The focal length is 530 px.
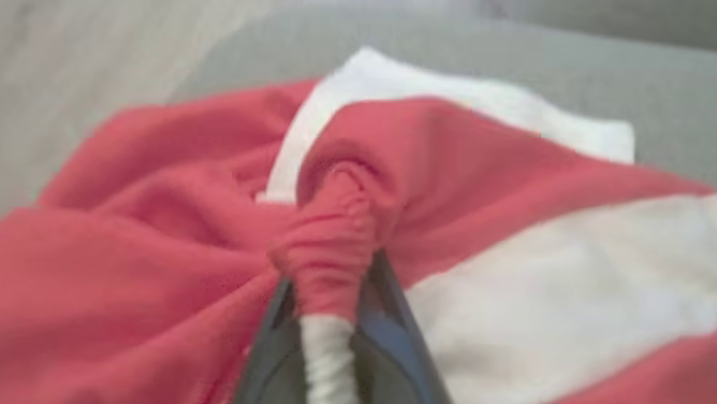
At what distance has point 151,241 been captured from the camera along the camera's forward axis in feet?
0.420

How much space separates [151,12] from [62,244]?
0.864 meters

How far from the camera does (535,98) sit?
22.4 centimetres

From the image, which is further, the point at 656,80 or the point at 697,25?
the point at 697,25

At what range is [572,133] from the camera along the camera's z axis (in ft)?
0.694

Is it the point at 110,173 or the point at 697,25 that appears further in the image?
the point at 697,25

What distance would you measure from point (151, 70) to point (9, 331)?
756 millimetres

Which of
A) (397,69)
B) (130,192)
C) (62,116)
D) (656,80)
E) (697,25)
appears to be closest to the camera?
(130,192)

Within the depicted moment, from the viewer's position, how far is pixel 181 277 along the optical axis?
12.2 centimetres

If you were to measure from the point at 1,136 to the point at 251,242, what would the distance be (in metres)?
0.754

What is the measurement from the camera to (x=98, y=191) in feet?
0.553

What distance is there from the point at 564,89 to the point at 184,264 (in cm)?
19.5

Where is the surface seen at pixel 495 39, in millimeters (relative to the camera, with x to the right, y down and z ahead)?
(70, -84, 272)

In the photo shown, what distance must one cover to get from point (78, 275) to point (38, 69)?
82.1cm

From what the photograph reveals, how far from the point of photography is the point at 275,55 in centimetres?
26.1

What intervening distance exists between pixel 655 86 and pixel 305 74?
16.4 cm

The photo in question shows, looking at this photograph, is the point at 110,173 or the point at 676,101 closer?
the point at 110,173

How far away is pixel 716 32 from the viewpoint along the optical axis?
408mm

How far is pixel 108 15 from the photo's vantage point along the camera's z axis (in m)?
0.863

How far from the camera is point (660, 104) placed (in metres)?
0.240

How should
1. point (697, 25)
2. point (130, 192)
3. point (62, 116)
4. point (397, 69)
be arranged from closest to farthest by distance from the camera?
1. point (130, 192)
2. point (397, 69)
3. point (697, 25)
4. point (62, 116)

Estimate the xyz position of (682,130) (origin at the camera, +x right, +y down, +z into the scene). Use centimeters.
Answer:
(14.0, -3.1, 23.0)

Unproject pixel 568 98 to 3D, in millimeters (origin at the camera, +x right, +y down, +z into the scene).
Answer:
(95, -47, 241)
